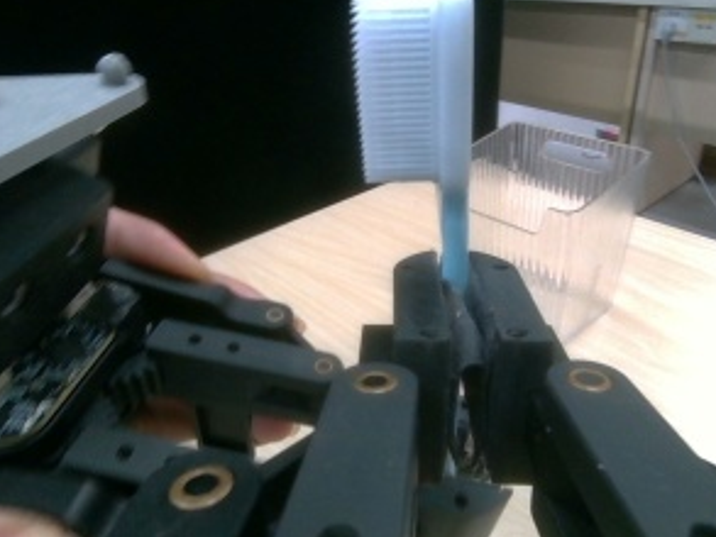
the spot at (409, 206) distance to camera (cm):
54
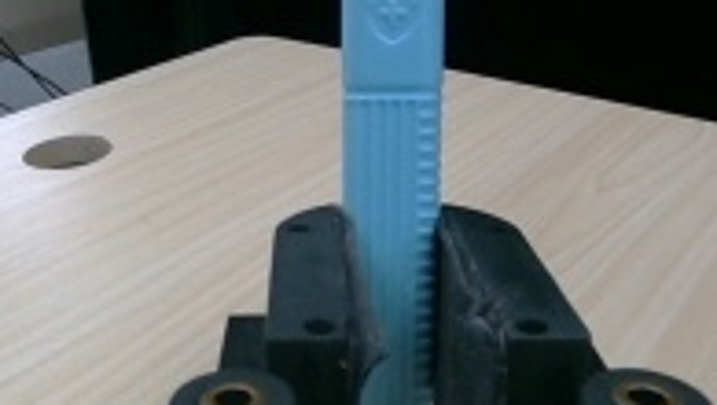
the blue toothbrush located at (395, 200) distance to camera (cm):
9
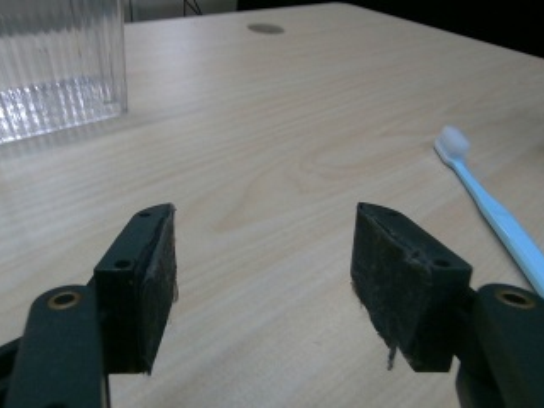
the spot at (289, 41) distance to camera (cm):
44
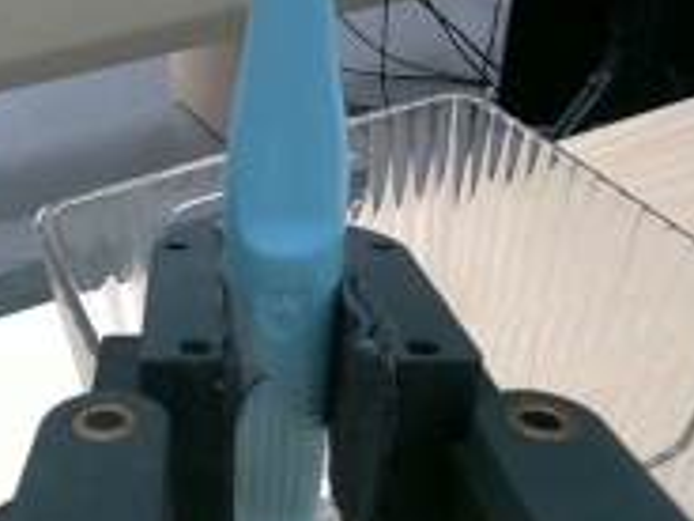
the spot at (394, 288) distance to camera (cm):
9
